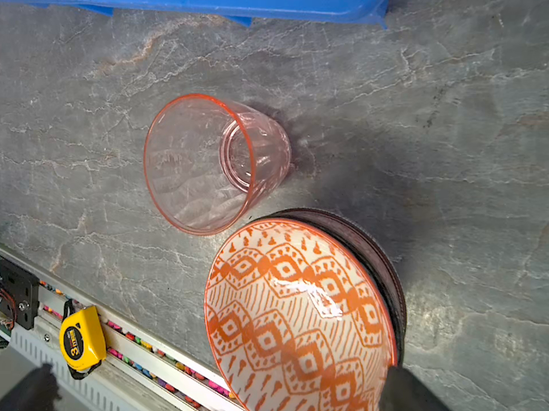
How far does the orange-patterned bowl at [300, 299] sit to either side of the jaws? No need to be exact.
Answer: 6 cm to the right
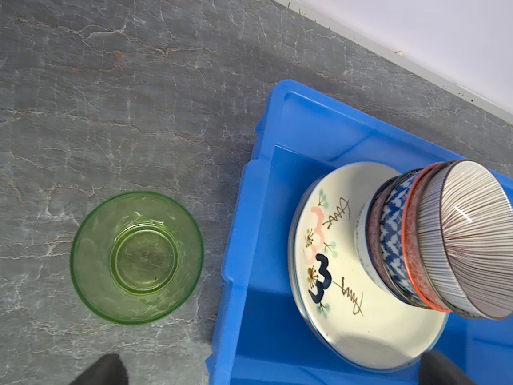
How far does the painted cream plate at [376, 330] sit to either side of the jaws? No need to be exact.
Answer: 12 cm to the right
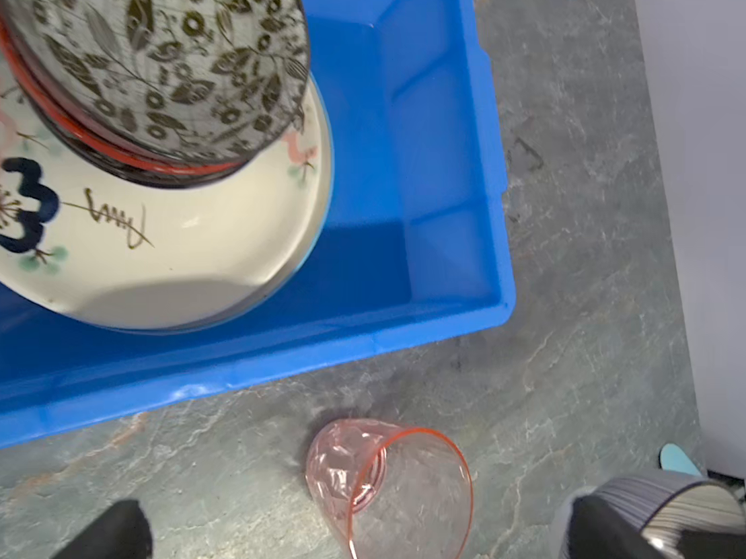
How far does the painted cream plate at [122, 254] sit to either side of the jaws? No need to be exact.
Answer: 12 cm to the left
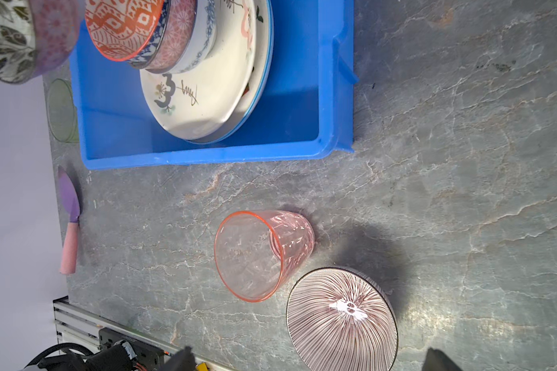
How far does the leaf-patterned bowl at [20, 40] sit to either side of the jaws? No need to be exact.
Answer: 21 cm to the left
